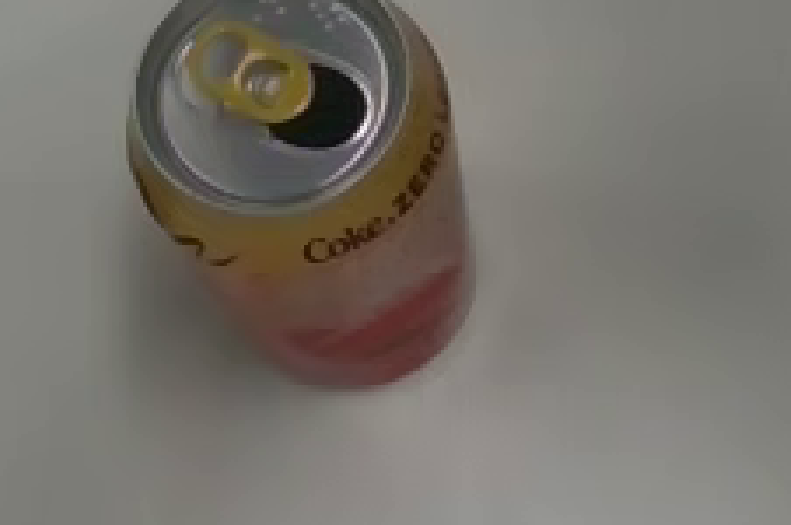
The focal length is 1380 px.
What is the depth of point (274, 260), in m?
0.266
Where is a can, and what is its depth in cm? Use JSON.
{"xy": [316, 155], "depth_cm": 26.3}
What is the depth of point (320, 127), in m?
0.264
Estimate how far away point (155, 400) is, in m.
0.367
